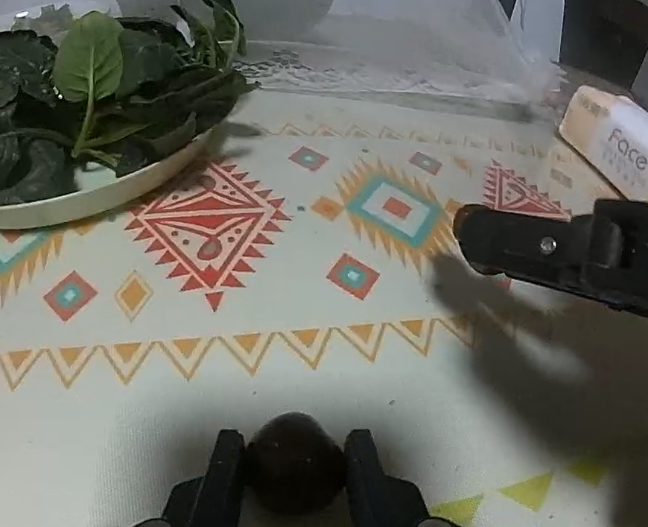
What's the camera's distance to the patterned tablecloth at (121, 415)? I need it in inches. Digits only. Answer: 5.0
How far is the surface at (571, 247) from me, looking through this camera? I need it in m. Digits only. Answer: 0.111
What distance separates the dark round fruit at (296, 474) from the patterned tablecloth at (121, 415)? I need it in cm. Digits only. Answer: 6.2
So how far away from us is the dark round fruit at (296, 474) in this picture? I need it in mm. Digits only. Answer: 102
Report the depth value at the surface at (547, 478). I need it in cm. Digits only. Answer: 13.2
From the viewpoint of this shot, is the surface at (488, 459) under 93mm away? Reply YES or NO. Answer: NO.
